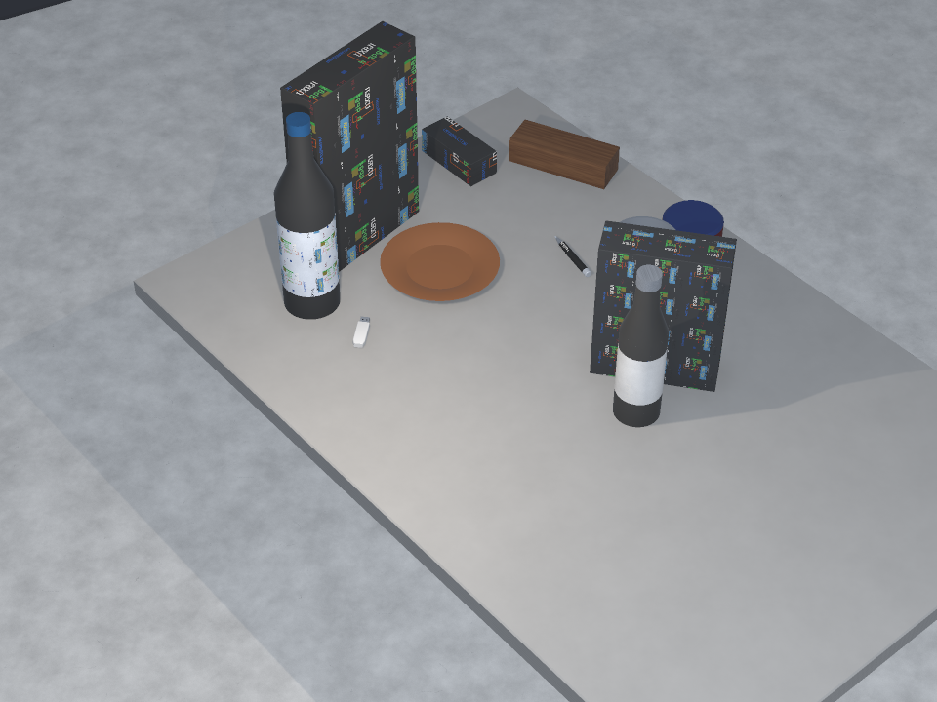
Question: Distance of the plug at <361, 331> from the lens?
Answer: approx. 237 cm

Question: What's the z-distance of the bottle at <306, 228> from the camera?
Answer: approx. 229 cm

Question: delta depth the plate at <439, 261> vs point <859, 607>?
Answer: approx. 43 cm

